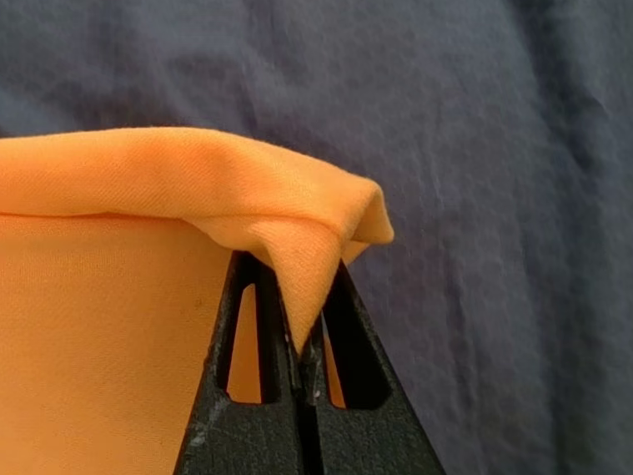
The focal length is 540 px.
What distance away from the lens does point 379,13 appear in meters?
0.219

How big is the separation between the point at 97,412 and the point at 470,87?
0.567 feet

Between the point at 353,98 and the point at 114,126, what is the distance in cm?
8.9

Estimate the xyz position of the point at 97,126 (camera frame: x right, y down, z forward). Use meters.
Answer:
(-0.082, -0.041, 0.193)

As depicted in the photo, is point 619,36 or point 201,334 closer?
point 201,334

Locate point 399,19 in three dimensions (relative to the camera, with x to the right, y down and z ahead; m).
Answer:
(0.031, -0.084, 0.218)

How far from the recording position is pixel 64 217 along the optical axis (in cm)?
16.4

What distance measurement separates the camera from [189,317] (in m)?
0.164

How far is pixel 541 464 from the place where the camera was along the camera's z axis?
0.170 m

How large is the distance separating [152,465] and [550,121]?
180 mm

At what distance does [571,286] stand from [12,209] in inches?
7.19

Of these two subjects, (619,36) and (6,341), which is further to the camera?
(619,36)

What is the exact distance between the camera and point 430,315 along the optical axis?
0.604 feet

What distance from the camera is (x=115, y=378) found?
0.521 ft

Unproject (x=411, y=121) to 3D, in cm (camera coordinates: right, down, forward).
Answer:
(3.3, -4.2, 20.5)

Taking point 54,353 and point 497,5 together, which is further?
point 497,5

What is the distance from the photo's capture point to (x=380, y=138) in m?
0.202

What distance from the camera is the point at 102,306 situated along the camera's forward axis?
16.2 cm

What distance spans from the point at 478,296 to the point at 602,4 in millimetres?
129

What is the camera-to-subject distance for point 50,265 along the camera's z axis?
0.162 metres

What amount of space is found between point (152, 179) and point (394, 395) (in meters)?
0.092
